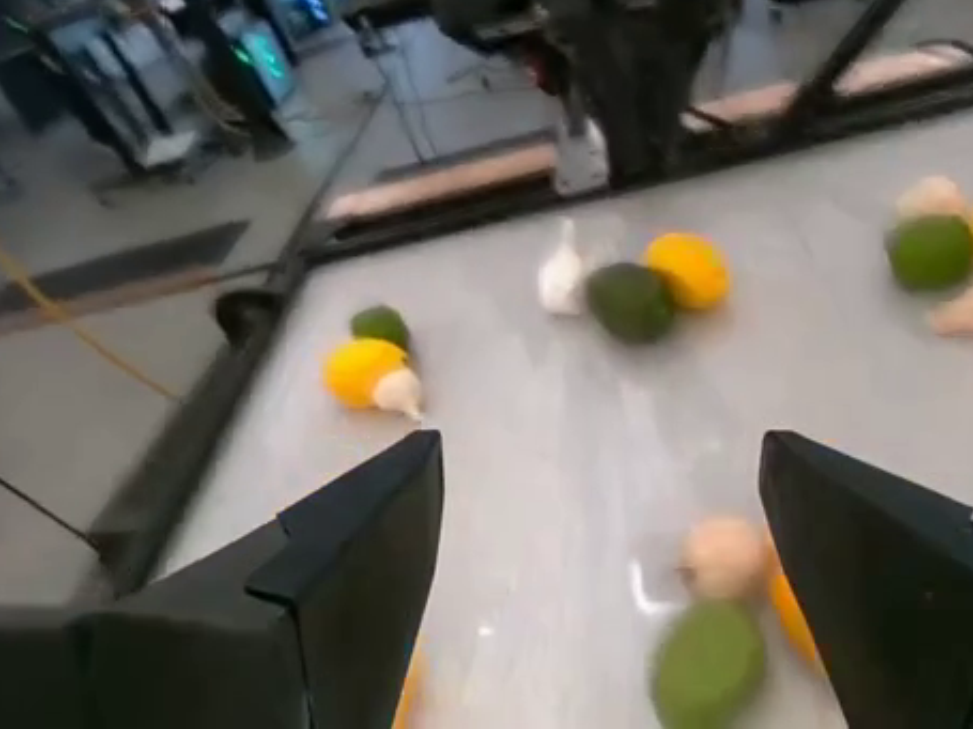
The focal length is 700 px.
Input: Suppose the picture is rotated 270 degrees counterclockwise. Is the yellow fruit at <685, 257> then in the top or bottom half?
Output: bottom
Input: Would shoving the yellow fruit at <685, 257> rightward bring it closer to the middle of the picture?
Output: no
